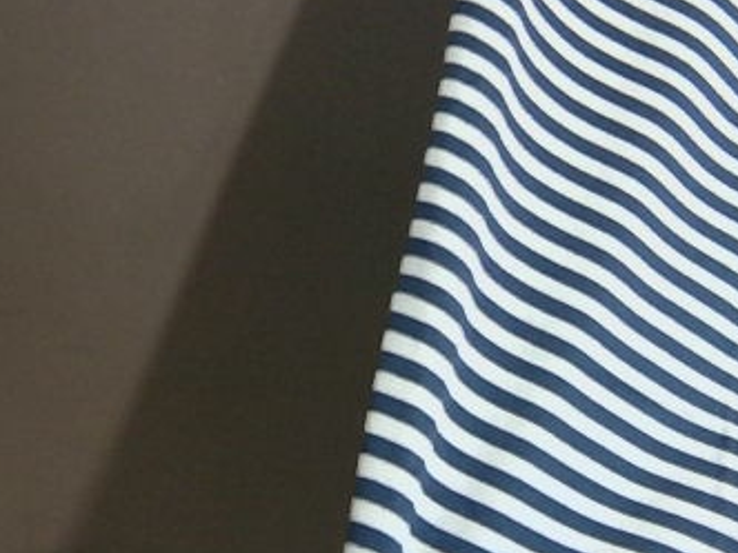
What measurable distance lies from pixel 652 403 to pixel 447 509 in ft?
0.17

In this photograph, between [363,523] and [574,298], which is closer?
[363,523]

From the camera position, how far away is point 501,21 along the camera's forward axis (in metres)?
0.21

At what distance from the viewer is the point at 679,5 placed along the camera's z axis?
23.4cm

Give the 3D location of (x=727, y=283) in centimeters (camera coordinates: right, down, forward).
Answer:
(7.6, 0.1, 23.0)

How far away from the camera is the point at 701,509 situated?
0.22 meters

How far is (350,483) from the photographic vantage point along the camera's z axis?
23.0 cm

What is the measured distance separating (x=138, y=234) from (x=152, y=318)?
0.74 inches

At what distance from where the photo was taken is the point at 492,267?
0.20m

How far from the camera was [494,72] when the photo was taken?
0.20 metres

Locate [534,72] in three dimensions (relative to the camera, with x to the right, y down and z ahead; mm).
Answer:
(33, -41, 213)

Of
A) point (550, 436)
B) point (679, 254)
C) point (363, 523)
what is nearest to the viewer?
point (363, 523)

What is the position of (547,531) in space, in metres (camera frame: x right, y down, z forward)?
(0.033, 0.048, 0.201)

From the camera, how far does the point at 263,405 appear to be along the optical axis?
0.23 m

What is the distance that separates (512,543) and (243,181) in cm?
9.3

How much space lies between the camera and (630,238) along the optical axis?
218 millimetres

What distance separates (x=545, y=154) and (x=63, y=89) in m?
0.10

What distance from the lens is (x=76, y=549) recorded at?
0.22 m

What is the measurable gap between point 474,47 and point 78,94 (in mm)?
86

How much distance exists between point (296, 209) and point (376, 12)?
0.05m

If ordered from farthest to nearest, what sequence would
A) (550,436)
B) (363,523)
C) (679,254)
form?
1. (679,254)
2. (550,436)
3. (363,523)

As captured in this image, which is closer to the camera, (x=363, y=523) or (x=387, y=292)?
(x=363, y=523)

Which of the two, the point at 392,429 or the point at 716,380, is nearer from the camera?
the point at 392,429
